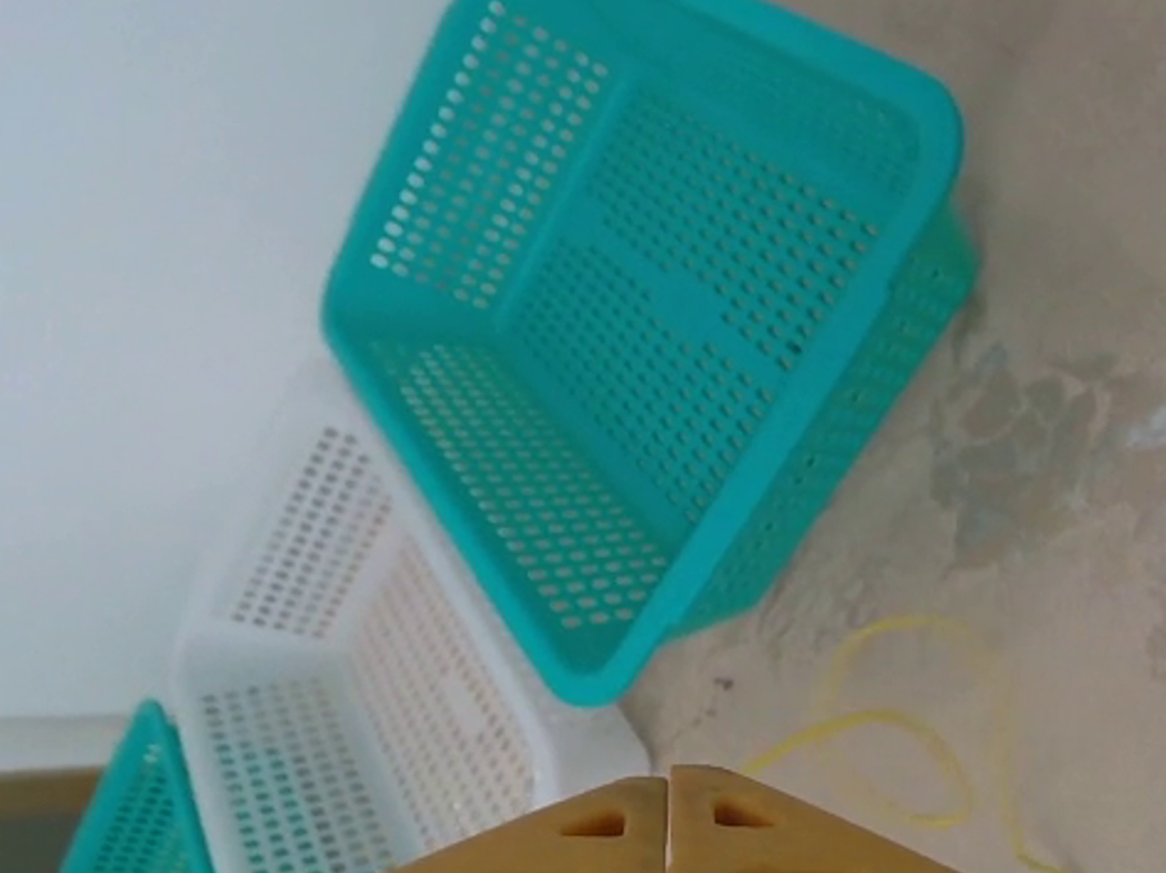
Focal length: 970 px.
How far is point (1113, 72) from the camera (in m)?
0.374
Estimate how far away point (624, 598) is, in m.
0.438
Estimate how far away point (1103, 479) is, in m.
0.354
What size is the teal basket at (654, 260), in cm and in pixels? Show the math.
Physical size ≈ 26.2 cm
Edge pixels: (498, 605), (774, 7)
Apparent size = √((774 - 498)² + (605 - 7)²) = 659 px
